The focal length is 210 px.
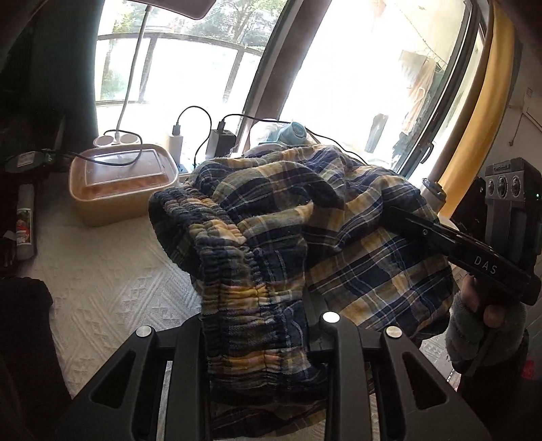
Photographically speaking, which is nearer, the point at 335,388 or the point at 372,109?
the point at 335,388

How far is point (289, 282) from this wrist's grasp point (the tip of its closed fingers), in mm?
47

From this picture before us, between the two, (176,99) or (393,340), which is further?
(176,99)

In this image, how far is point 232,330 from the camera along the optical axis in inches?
2.59

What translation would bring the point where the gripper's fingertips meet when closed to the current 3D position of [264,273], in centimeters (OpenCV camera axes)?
(-0.1, -1.5, -4.9)

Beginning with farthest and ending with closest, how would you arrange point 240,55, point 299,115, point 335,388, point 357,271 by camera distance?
point 299,115
point 240,55
point 357,271
point 335,388

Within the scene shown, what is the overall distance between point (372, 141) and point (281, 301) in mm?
2049

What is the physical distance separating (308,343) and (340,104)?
7.185 ft

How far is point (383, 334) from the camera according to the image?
0.07m

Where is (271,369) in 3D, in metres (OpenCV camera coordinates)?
(0.001, 0.052, 0.062)

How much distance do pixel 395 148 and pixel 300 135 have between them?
61.71 inches

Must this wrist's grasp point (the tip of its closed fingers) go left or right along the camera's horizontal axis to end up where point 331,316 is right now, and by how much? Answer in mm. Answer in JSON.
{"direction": "right", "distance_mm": 27}

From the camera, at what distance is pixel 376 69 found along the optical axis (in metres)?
1.29

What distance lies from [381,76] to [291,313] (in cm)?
206.8

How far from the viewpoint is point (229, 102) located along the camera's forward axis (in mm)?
1622

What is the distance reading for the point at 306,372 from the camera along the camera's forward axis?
0.06 m

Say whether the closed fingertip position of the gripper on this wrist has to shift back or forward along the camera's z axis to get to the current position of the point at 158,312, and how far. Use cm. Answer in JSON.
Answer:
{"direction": "forward", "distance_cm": 5.3}

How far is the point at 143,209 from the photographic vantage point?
0.25 m

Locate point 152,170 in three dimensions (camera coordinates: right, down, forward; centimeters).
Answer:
(-16.1, -7.6, 25.2)

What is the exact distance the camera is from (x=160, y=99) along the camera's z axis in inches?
52.97

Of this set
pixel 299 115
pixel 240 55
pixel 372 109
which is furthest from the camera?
pixel 299 115

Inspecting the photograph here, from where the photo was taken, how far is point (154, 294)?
0.20 metres

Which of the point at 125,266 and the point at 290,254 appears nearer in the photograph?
the point at 290,254

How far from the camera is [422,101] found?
1.02m

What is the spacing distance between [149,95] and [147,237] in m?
1.71

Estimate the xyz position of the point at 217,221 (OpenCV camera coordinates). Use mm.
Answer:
(-21, -1, 86)

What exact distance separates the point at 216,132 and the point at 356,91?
75.62 inches
